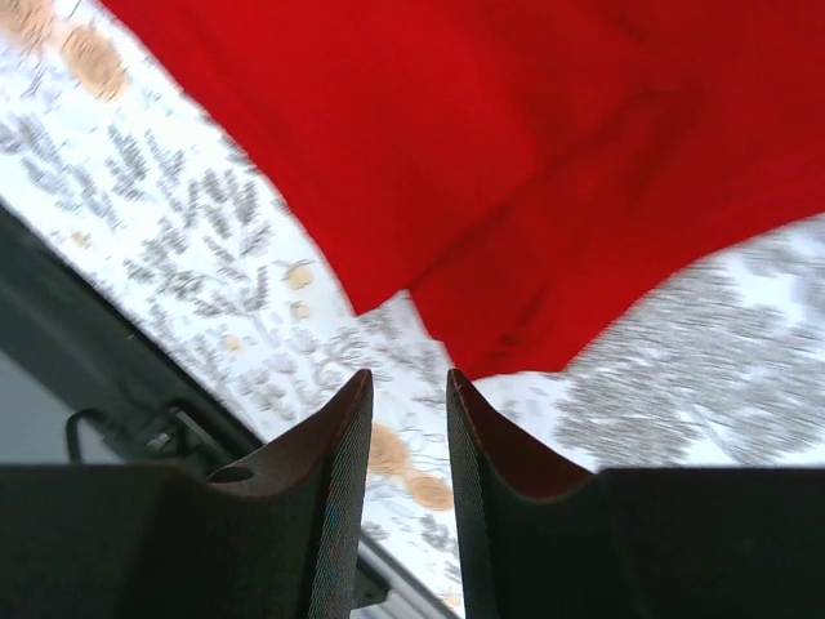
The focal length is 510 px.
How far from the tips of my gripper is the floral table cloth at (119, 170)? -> 180 mm
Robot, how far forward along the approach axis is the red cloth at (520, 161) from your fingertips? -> 65 mm
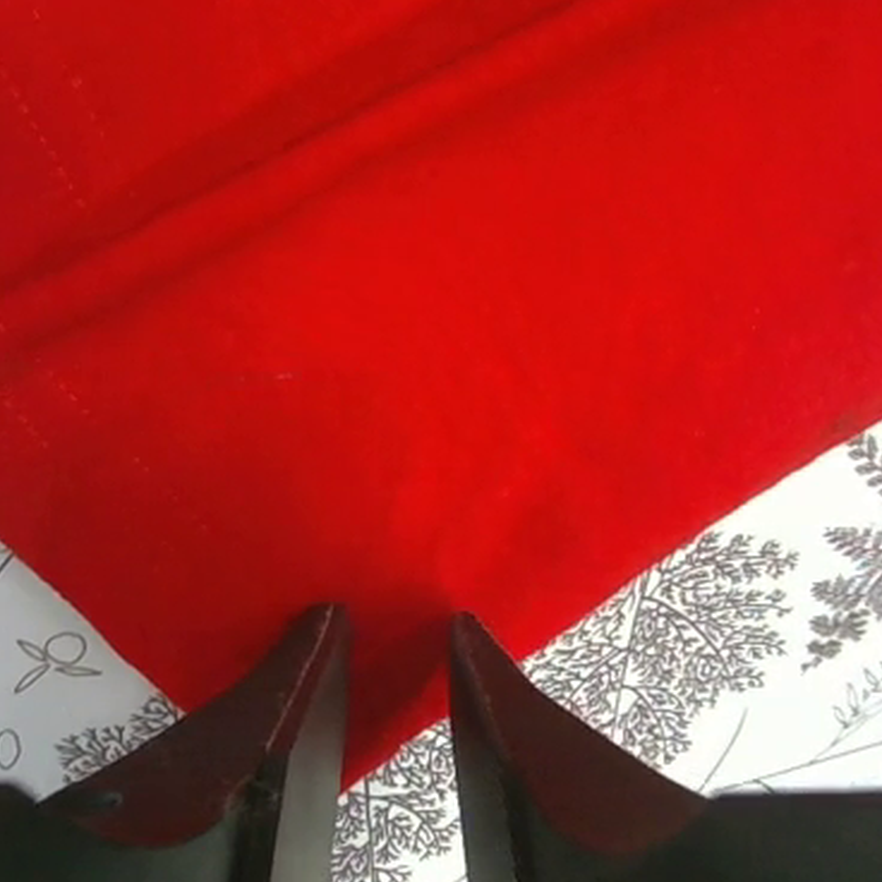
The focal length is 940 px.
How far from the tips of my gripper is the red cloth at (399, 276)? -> 54 mm
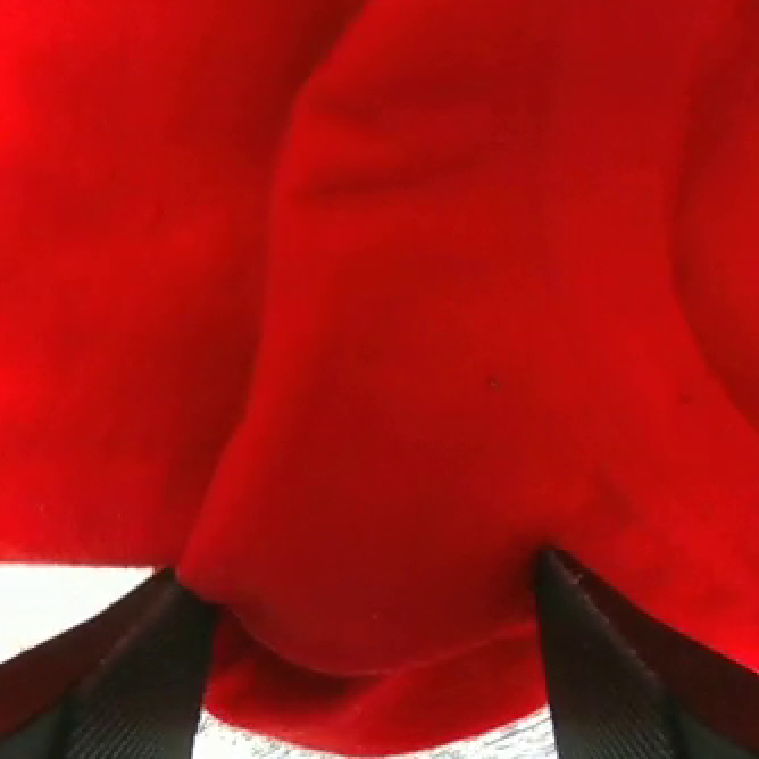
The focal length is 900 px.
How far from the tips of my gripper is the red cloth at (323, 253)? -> 54 mm
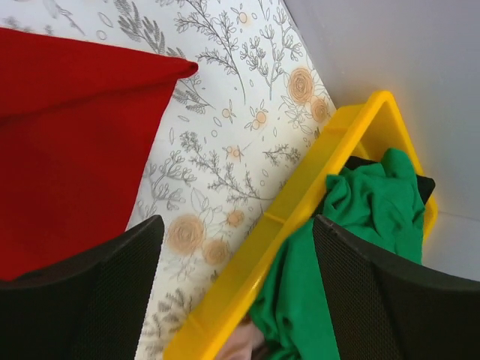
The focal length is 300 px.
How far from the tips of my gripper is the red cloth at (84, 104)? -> 149 mm
